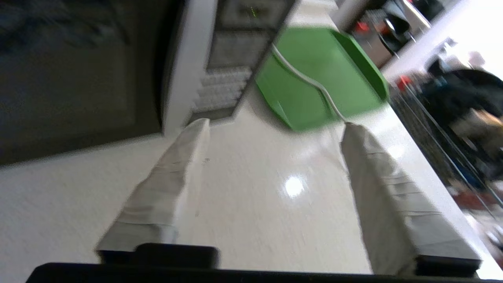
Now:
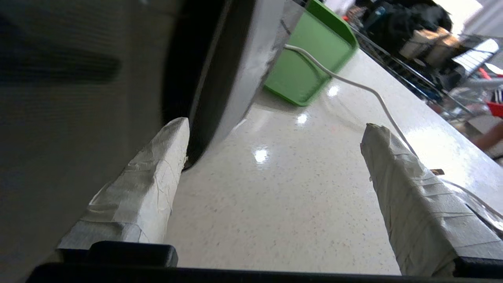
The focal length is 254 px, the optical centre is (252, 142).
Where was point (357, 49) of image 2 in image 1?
[386, 105]
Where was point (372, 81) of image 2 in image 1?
[387, 140]
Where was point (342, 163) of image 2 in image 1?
[308, 190]
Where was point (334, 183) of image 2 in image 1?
[290, 201]
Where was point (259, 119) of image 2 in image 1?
[251, 128]
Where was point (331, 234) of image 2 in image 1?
[262, 235]
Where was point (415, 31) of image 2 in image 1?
[471, 110]
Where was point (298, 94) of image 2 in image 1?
[299, 122]
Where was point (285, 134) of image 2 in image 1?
[267, 147]
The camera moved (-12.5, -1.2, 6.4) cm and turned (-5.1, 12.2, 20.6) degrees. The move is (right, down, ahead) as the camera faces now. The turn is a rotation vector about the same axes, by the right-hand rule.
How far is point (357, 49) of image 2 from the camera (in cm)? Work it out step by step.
In image 1: (386, 105)
Lens distortion: small
With the camera's turn undone = (386, 105) rotated by (5.1, -12.2, -20.6) degrees = (303, 52)
Parallax in x = 303 − 357 = -54 px
Pixels from centre = 303 − 252 = 51 px
Depth = (focal length × move right − pixels from centre × move ahead) ÷ parallax = (254 × (-12.5) − 51 × 6.4) ÷ (-54) = (-3175 − 326.4) ÷ (-54) = -3501.4 ÷ (-54) = 64.8 cm
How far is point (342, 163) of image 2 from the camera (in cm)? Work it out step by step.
In image 1: (308, 190)
Lens distortion: small
With the camera's turn undone = (308, 190) rotated by (5.1, -12.2, -20.6) degrees = (263, 154)
Parallax in x = 263 − 342 = -79 px
Pixels from centre = 263 − 252 = 11 px
Depth = (focal length × move right − pixels from centre × move ahead) ÷ parallax = (254 × (-12.5) − 11 × 6.4) ÷ (-79) = (-3175 − 70.4) ÷ (-79) = -3245.4 ÷ (-79) = 41.1 cm
